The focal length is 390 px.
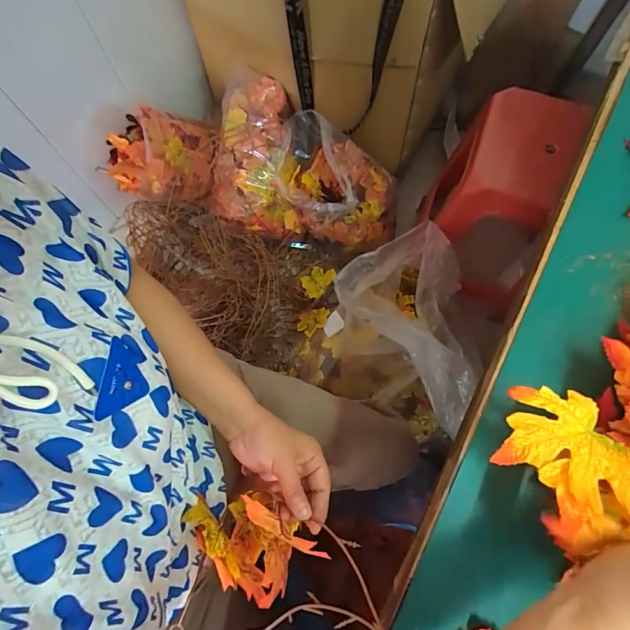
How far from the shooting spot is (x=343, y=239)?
3.423ft

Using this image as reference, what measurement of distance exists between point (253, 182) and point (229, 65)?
1.031ft

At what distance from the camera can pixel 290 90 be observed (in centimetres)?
95.7

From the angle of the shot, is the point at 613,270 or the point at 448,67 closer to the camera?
the point at 613,270

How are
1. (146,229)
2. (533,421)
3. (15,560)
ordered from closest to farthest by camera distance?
(15,560) < (533,421) < (146,229)

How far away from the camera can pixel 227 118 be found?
1012 mm

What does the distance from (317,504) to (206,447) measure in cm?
14.9

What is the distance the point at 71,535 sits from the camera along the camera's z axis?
23.5 cm

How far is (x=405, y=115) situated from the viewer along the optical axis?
93.5 centimetres

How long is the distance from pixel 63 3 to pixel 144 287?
0.937 meters

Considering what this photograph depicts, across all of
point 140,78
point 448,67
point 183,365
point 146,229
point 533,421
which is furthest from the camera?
point 146,229

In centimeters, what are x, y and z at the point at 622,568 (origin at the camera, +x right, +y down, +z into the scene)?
(19.5, 16.1, 24.6)

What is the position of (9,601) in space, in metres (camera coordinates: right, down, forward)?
(-0.159, 0.150, 0.202)

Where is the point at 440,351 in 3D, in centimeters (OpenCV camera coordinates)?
(20.5, 5.9, 63.0)

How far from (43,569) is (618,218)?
0.595 metres

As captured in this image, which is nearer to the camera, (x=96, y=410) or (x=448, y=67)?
(x=96, y=410)

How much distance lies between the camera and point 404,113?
3.058 feet

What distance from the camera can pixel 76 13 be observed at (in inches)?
36.18

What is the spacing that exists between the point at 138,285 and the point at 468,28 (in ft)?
2.717

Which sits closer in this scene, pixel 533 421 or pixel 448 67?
pixel 533 421

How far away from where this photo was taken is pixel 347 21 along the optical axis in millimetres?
755

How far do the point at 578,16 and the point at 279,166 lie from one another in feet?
2.799

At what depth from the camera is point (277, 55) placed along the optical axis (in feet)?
2.851
